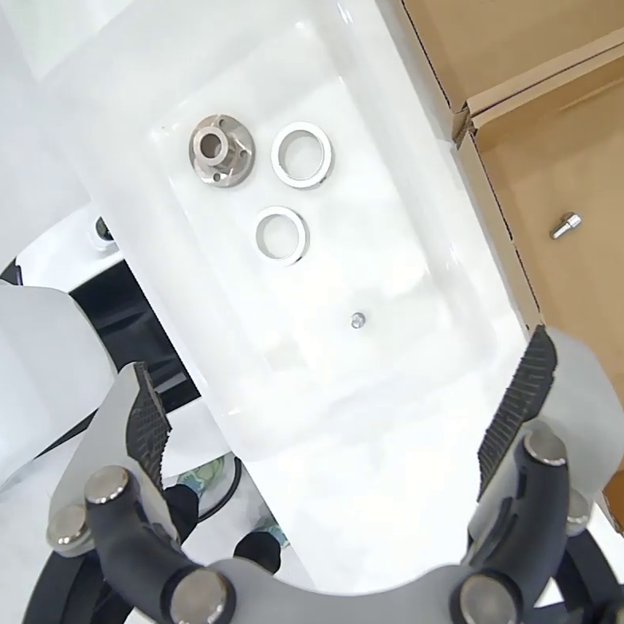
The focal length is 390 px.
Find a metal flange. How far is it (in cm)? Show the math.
Pixel: (221, 147)
Edges: (221, 115), (221, 187)
Size in pixels = 187 − 115 = 72 px
True size ≈ 5.5 cm
Depth = focal length × true size ÷ size in pixels = 390 × 5.5 ÷ 72 = 29.8 cm
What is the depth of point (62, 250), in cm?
73.4
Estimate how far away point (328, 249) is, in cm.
32.6
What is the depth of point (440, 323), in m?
0.326
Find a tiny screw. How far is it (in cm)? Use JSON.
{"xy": [356, 320], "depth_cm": 33.6}
